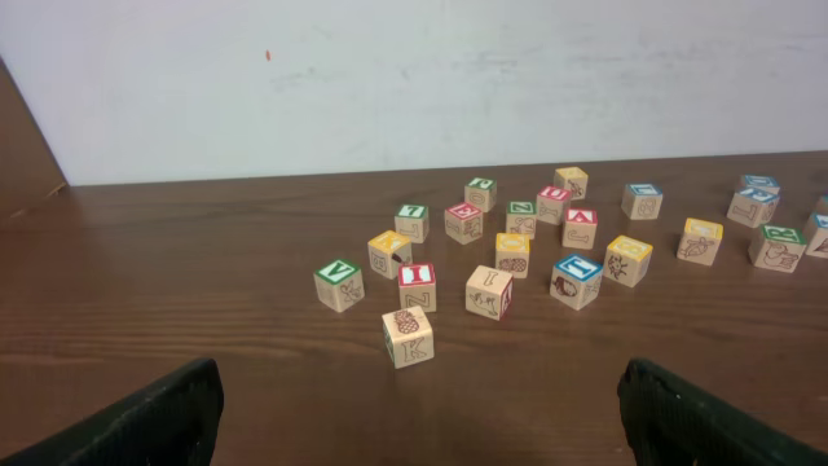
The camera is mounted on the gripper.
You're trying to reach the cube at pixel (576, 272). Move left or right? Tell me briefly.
The cube at pixel (576, 272)? right.
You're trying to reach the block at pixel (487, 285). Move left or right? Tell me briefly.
The block at pixel (487, 285)? right.
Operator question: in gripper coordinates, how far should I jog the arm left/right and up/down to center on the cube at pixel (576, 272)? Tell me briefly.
You'd move 12.9 cm right and 10.7 cm down.
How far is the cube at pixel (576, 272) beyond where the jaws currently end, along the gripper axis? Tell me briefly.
The cube at pixel (576, 272) is 22.2 cm ahead.
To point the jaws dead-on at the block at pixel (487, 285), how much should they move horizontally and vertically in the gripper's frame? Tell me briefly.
Move the gripper 5.6 cm right and 11.3 cm down.
